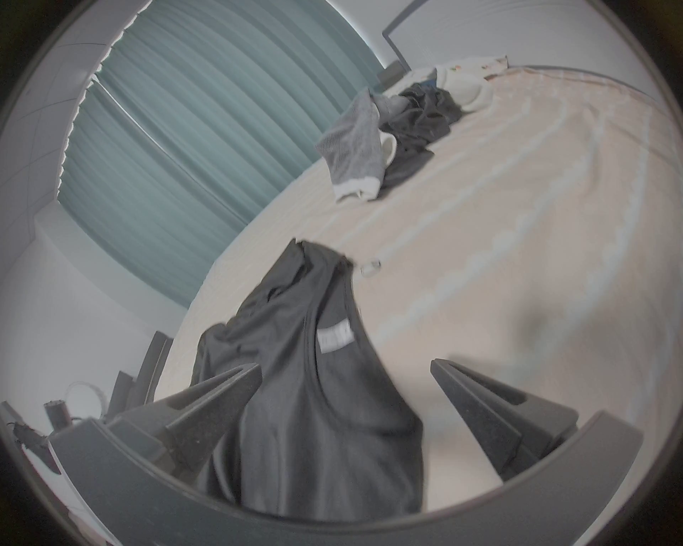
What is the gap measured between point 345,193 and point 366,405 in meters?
0.312

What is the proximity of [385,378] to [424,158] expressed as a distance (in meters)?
0.304

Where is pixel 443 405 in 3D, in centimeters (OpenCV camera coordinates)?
(6.0, 7.7, 8.5)

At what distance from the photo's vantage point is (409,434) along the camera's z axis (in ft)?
0.272

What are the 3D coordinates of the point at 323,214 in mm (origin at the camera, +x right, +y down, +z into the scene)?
(-35, -119, 366)

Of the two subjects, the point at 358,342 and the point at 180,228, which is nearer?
the point at 358,342

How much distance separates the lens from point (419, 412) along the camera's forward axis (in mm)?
90

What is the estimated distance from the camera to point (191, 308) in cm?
92.0

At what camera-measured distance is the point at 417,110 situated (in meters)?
0.256

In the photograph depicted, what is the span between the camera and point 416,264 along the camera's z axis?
0.520 feet

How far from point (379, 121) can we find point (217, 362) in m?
0.488

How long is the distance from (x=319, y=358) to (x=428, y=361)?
0.097 m

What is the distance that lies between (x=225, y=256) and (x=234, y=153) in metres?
0.839

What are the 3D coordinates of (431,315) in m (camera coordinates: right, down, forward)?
(0.066, 0.030, 0.124)

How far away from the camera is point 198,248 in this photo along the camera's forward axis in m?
1.588

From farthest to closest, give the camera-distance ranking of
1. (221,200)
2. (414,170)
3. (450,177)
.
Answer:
1. (221,200)
2. (414,170)
3. (450,177)

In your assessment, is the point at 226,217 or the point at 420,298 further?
the point at 226,217

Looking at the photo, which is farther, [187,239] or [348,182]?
[187,239]

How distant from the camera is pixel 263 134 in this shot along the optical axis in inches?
44.19

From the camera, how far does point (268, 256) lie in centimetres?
43.3

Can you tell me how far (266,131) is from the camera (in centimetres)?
111.0

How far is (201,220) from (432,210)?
190.9 centimetres

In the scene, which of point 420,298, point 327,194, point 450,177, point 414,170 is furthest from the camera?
point 327,194
